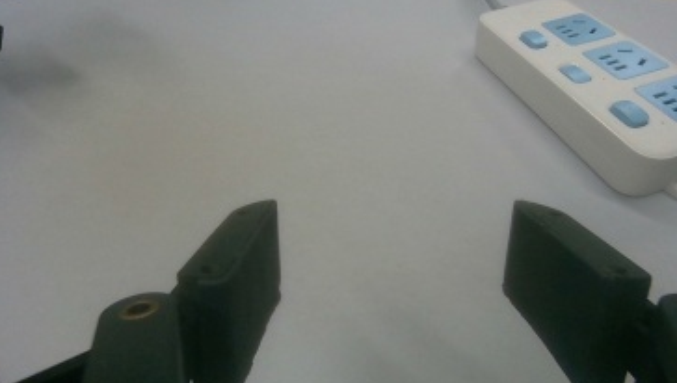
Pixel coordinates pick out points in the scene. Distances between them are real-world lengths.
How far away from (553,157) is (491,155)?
0.112 feet

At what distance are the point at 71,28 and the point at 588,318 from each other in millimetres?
485

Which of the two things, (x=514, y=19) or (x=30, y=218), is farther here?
(x=514, y=19)

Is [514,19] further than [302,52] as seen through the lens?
No

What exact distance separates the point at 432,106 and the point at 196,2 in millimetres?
285

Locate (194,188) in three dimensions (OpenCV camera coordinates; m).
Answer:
(-0.085, -0.001, 0.243)

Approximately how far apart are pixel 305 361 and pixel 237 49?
27.2 cm

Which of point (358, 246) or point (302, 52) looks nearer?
point (358, 246)

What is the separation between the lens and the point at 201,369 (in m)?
0.07

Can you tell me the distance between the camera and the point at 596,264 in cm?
6.9

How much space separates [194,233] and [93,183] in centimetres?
8.6

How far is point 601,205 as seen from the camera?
0.659 feet

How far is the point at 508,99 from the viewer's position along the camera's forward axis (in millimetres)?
264

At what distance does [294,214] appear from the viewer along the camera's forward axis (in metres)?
0.22

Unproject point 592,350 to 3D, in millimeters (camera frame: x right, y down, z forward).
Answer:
(45, 28, 68)

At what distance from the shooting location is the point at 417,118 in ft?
0.86

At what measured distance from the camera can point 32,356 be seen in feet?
0.60

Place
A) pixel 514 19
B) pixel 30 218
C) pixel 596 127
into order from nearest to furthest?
pixel 596 127 < pixel 30 218 < pixel 514 19

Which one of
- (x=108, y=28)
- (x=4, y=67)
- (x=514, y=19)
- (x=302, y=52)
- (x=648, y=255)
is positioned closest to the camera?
(x=648, y=255)

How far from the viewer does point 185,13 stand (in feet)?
1.31

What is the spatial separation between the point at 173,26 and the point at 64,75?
0.10 meters

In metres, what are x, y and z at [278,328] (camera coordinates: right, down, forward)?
(-0.026, 0.060, 0.179)

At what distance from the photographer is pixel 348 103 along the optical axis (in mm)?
281
